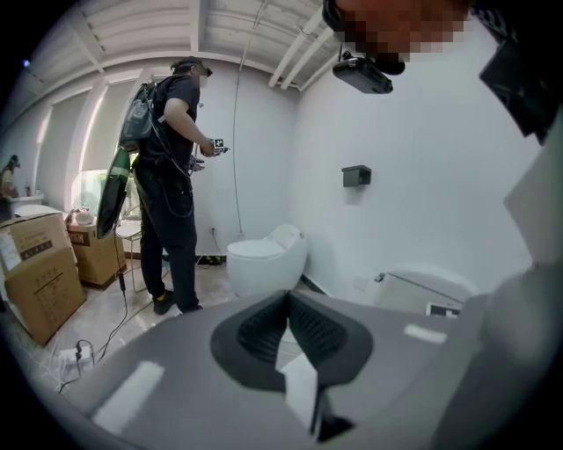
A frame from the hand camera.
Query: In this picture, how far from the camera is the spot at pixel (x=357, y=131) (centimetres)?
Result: 83.0 centimetres
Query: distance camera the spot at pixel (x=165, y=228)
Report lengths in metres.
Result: 0.553 metres
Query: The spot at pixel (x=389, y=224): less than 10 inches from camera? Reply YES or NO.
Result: NO
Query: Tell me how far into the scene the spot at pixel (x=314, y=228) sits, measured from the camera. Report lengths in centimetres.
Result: 128.2 centimetres
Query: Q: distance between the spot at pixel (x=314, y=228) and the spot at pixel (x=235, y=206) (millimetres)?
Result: 979 millimetres
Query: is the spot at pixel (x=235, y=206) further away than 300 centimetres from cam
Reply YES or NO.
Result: NO
